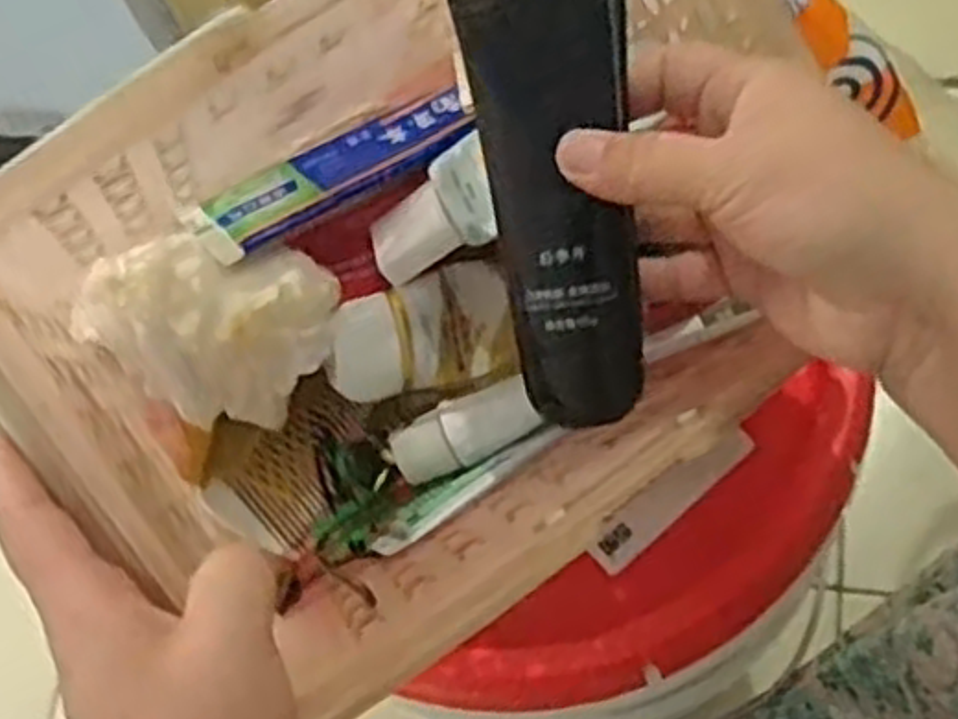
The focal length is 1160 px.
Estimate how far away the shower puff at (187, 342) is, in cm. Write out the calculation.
Edge pixels: (69, 323), (333, 323)
Actual size ≈ 9.4 cm
Size in the image = 333 − 69 = 264 px
Depth = focal length × actual size / size in the image = 1160 × 9.4 / 264 = 41.3 cm
